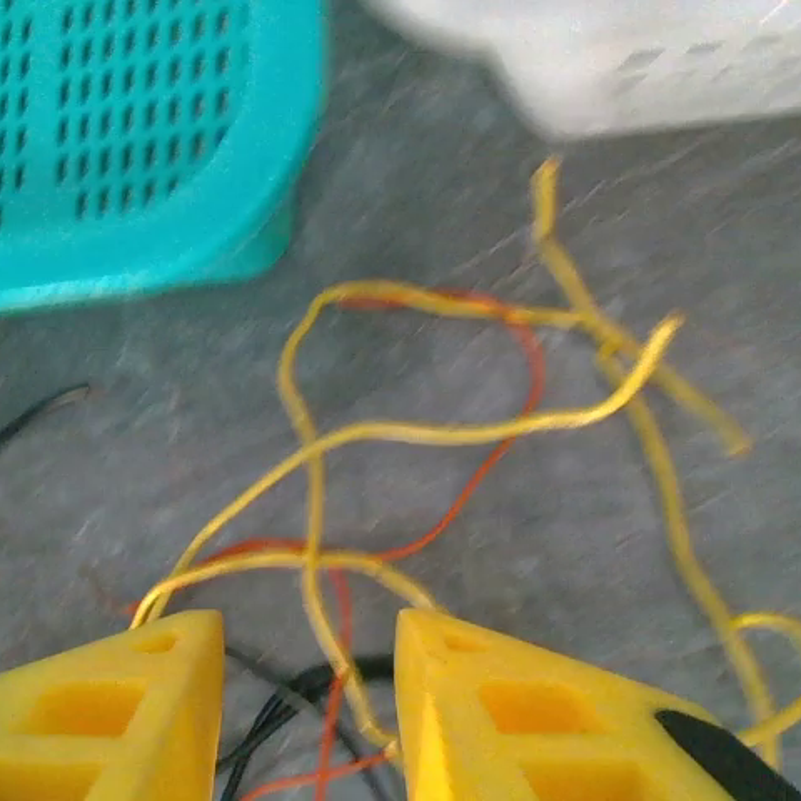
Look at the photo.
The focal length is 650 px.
Poking the white basket at (760, 67) so it moves toward the image's vertical centre line: left or right side?

right

If one arm comes in from the left edge of the photo and another from the right, which arm is farther from the white basket at (760, 67), left or right?

left

